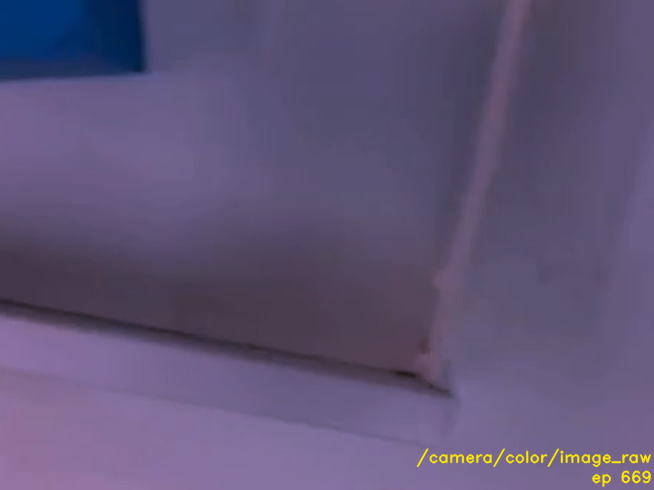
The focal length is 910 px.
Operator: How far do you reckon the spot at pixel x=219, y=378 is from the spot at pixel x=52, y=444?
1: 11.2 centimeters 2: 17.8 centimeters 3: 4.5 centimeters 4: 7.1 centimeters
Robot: 4
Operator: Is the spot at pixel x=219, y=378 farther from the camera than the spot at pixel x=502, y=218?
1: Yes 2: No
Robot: 2
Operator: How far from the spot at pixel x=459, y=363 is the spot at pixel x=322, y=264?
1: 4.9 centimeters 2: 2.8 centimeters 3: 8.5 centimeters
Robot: 1
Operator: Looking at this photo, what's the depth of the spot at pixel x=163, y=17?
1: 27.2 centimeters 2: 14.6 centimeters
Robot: 1
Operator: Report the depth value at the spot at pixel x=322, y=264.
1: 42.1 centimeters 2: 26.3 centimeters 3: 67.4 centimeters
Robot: 2
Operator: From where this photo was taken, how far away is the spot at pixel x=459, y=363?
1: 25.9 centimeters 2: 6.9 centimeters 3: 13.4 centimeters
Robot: 1
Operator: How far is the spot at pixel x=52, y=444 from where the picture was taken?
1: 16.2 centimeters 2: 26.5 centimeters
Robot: 2
